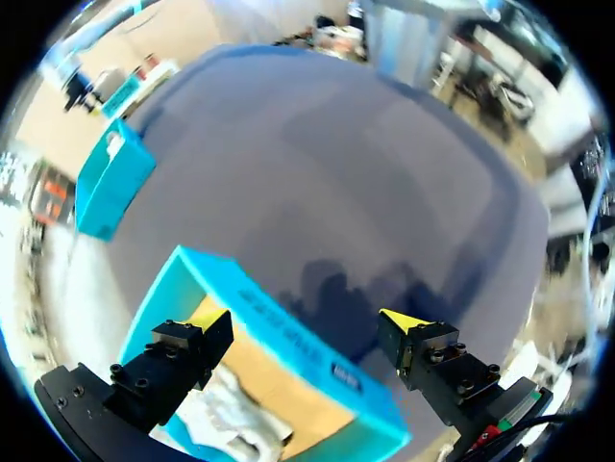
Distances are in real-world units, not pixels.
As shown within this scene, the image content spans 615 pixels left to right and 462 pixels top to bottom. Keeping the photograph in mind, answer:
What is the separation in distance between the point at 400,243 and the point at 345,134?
0.808ft

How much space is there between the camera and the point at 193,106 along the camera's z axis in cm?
49.8

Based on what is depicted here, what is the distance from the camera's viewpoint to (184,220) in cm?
38.1

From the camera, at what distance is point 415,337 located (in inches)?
2.63

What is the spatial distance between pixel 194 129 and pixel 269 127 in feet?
0.800

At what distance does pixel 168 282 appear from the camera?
0.221m

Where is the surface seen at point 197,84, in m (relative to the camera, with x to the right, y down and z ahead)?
(-0.426, -0.595, 0.548)

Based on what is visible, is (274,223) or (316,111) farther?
(316,111)

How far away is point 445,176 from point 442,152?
64 millimetres

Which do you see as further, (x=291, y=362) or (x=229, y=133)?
(x=229, y=133)

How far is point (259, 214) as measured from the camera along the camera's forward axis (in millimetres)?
359

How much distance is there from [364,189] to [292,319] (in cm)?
25.1

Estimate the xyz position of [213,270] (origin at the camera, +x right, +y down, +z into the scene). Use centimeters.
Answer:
(-11.6, 4.4, 23.5)

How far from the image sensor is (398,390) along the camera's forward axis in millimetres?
249

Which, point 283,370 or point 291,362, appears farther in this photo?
point 283,370

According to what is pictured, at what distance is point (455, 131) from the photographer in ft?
1.157

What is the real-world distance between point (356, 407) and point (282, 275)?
0.747 ft

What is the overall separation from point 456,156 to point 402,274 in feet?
0.997

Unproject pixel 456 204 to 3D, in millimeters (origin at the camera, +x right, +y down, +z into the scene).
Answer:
(295, -61, 314)

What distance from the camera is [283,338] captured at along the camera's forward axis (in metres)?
0.215

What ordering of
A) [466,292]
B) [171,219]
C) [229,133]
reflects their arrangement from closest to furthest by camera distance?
1. [466,292]
2. [171,219]
3. [229,133]

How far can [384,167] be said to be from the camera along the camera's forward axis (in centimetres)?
35.0

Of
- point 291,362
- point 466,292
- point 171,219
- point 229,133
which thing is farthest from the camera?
point 229,133
